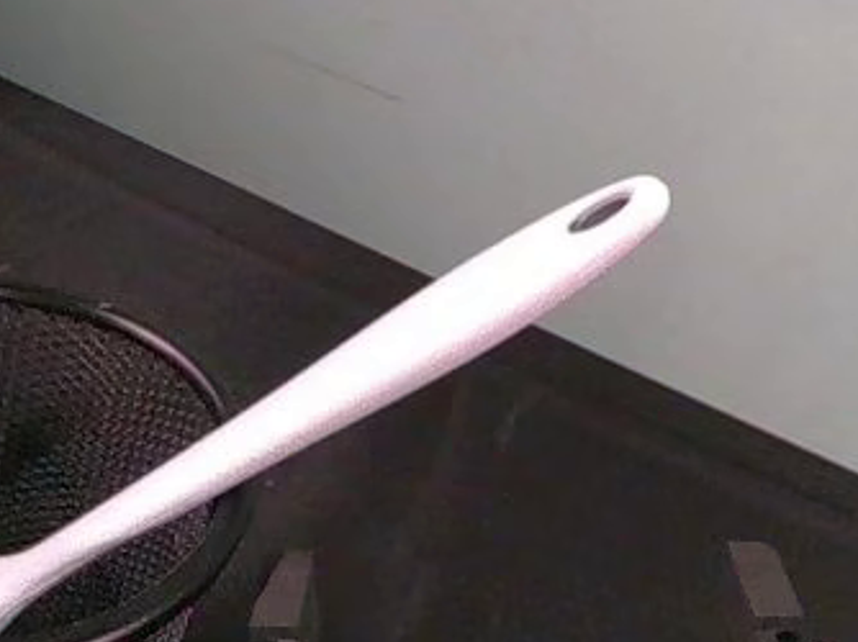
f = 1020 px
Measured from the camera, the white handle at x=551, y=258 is 15.4 centimeters away.
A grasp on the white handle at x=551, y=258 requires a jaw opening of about 1.2 centimeters.
